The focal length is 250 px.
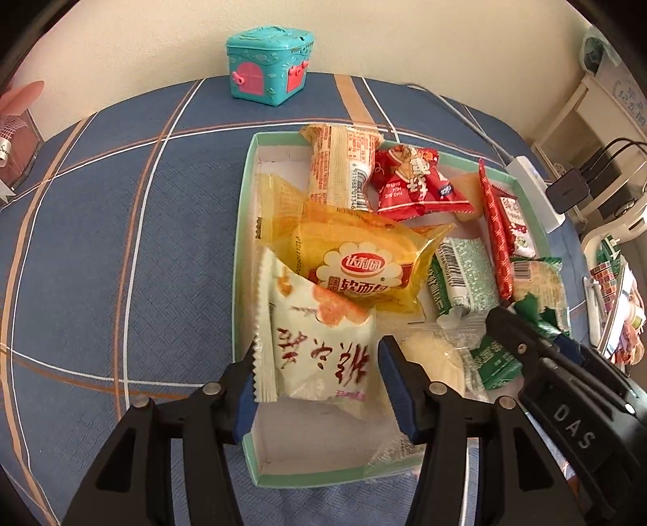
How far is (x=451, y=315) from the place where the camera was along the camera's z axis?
142mm

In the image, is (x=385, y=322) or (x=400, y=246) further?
(x=385, y=322)

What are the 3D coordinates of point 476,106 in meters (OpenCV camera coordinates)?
(0.301, -0.333, 0.326)

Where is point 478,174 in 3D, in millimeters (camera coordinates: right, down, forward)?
(130, -86, 164)

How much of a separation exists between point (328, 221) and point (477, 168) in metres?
0.205

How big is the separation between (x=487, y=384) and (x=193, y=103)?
0.396 meters

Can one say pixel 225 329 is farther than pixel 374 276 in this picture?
Yes

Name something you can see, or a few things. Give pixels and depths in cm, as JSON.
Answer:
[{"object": "blue tablecloth", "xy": [121, 243], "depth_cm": 14.9}, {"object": "yellow soft-bread packet", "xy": [356, 263], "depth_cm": 11.5}]

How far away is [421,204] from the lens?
15.2 centimetres

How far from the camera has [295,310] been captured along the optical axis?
0.339 ft

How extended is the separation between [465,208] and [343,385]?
0.141 metres

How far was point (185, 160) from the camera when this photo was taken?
0.182m

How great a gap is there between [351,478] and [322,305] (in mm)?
95

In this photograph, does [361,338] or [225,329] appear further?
[225,329]

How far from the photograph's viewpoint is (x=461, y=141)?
25.9cm

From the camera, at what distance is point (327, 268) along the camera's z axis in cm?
11.5

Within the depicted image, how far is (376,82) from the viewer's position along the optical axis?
28.7 cm

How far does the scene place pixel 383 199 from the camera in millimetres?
155
